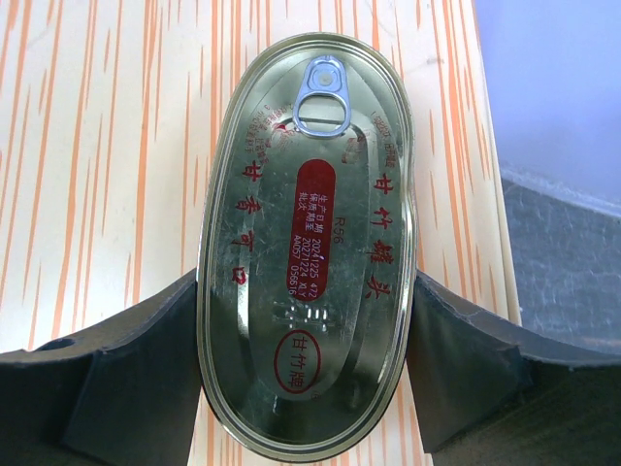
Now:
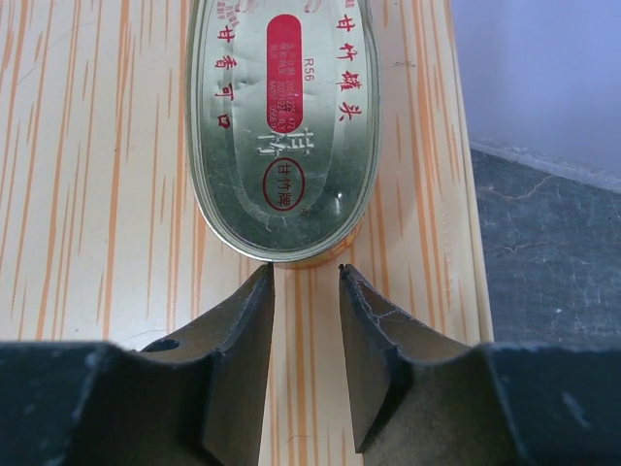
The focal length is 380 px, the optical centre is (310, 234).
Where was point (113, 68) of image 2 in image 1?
[138, 39]
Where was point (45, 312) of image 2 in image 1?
[61, 295]
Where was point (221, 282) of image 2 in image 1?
hidden
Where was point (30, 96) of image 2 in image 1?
[40, 61]
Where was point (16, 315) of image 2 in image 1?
[26, 298]
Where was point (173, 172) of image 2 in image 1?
[206, 152]
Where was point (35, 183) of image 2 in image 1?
[47, 155]
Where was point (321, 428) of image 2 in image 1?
hidden
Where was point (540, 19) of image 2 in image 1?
[525, 40]
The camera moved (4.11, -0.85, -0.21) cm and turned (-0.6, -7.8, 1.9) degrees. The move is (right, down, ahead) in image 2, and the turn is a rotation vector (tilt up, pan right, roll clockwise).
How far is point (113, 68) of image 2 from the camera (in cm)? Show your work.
Match in image 1: (138, 39)
Lens distortion: small
Corrected for the turn = (138, 39) rotated by (0.6, 7.8, -1.9) degrees = (190, 49)
Parallax in x = 190 − 113 = 77 px
Pixels from centre = 190 − 310 = -120 px
Depth = (focal length × move right − pixels from centre × move ahead) / parallax = (380 × 4.11 − (-120) × (-0.21)) / 77 = (1561.8 − 25.2) / 77 = 1536.6 / 77 = 20.0 cm
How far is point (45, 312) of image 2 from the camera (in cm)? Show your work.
Match in image 1: (61, 295)
Lens distortion: small
Corrected for the turn = (61, 295) rotated by (0.6, 7.8, -1.9) degrees = (131, 293)
Parallax in x = 131 − 45 = 86 px
Pixels from centre = 131 − 310 = -179 px
Depth = (focal length × move right − pixels from centre × move ahead) / parallax = (380 × 4.11 − (-179) × (-0.21)) / 86 = (1561.8 − 37.59) / 86 = 1524.21 / 86 = 17.7 cm
